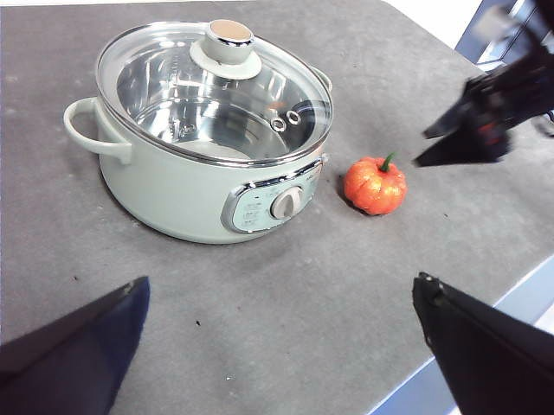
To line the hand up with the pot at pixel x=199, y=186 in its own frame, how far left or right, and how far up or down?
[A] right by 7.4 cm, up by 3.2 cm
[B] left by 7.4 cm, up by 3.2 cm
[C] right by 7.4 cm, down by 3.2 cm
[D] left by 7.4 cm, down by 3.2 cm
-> [D]
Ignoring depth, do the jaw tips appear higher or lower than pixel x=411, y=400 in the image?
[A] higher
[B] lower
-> [A]
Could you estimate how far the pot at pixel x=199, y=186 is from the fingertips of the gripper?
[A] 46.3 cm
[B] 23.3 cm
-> [B]
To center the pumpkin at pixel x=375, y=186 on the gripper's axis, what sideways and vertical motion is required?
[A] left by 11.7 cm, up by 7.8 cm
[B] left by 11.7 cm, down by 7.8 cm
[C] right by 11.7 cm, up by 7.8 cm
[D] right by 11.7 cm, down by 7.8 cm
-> [D]
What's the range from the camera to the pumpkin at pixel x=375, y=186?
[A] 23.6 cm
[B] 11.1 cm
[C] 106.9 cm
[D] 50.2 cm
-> [D]
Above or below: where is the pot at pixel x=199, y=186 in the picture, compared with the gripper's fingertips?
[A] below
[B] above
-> [B]
